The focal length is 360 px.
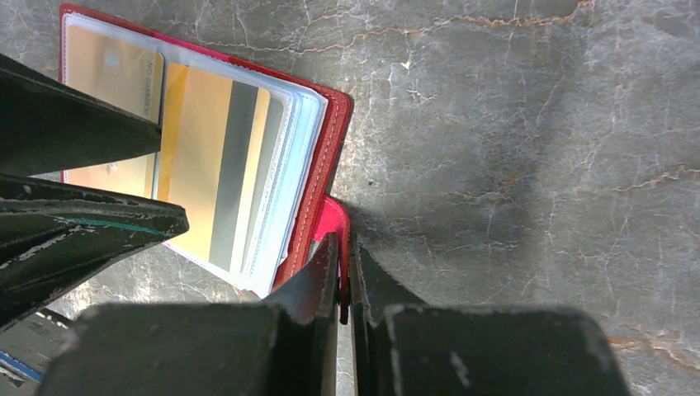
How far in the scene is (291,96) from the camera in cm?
14.0

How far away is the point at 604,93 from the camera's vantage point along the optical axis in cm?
11.1

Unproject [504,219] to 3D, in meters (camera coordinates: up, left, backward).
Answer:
(-0.007, -0.057, -0.130)

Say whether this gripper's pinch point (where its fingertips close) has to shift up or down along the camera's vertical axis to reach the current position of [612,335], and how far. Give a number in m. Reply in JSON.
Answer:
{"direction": "down", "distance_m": 0.032}

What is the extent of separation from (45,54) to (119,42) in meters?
0.071

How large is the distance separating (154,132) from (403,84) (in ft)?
0.376

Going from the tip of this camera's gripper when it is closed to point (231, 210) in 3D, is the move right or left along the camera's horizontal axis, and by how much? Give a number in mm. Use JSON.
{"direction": "left", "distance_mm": 51}

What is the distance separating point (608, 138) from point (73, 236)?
0.175 metres

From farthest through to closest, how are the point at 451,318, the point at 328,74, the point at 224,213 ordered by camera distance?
the point at 224,213
the point at 328,74
the point at 451,318

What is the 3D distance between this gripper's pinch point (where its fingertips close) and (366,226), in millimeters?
11

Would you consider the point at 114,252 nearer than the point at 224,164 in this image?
Yes

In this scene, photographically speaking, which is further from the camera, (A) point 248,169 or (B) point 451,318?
(A) point 248,169

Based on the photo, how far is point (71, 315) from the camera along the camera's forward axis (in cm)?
24.6

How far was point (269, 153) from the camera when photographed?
5.82 inches

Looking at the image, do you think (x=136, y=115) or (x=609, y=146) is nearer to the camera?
(x=609, y=146)

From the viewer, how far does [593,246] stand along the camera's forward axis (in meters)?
0.121

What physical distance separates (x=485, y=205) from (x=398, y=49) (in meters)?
0.065

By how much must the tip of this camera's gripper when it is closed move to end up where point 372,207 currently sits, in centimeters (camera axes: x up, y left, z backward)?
(1.3, -1.2, 0.3)

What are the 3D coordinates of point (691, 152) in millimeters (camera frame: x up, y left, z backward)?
(14, -103, -107)

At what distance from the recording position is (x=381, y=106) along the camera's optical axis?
136mm

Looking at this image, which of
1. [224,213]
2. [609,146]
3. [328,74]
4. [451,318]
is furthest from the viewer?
[224,213]

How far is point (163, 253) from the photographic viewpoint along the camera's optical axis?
0.198 m

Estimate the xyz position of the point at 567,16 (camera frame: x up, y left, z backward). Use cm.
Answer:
(5.7, -6.8, -11.0)

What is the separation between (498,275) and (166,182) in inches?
6.02

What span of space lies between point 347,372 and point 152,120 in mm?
150

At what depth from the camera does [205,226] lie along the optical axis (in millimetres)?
167

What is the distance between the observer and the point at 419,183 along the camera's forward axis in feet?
0.452
